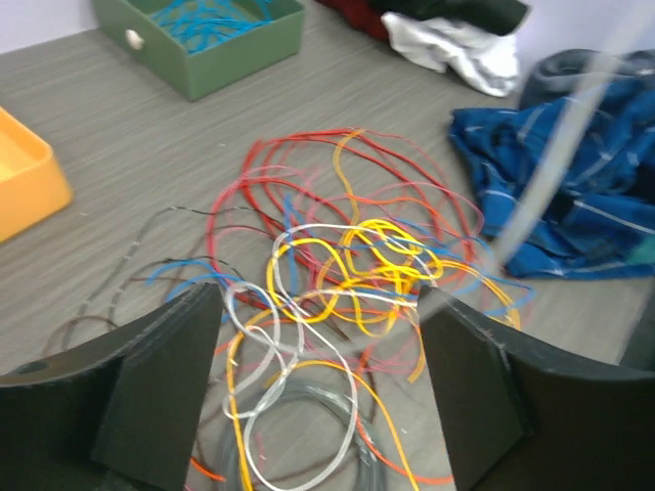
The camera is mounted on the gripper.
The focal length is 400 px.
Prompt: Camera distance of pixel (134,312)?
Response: 320 mm

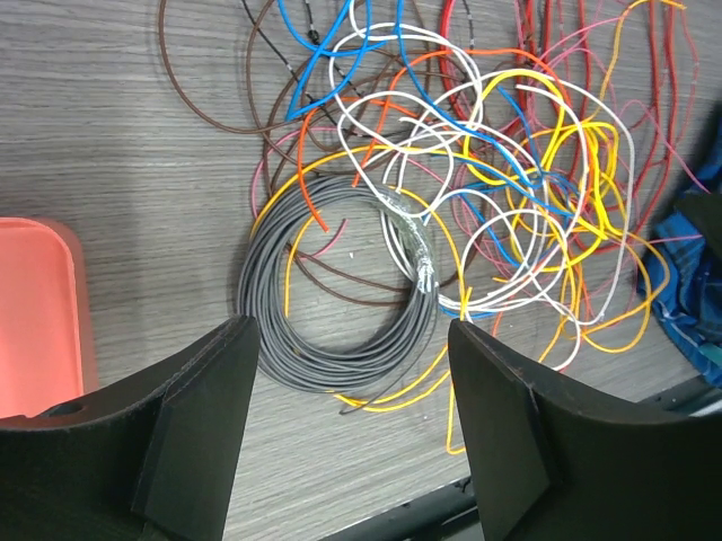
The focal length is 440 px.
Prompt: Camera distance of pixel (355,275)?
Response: 257 mm

